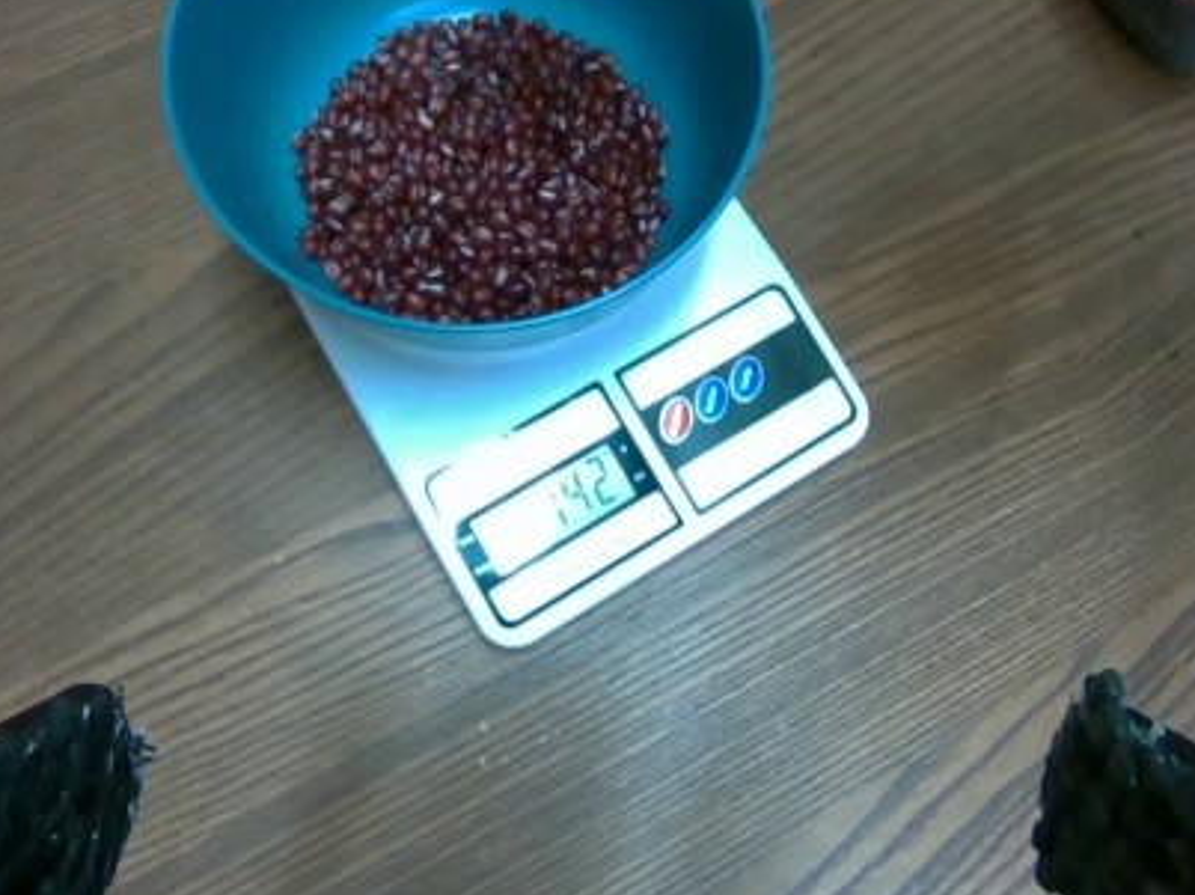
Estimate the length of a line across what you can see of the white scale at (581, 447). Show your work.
Actual span ≈ 15.1 cm
Edge pixels: (399, 481), (784, 267)
Span in the image = √((784 - 399)² + (481 - 267)²) = 440 px
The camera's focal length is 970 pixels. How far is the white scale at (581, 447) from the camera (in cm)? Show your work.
Distance = focal length · actual span / span in the image = 970 · 15.1 / 440 = 33.3 cm
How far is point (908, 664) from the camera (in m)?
0.326
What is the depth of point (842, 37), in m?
0.398
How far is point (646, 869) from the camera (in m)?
0.303
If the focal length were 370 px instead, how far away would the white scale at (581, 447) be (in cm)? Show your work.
Distance = focal length · actual span / span in the image = 370 · 15.1 / 440 = 12.7 cm
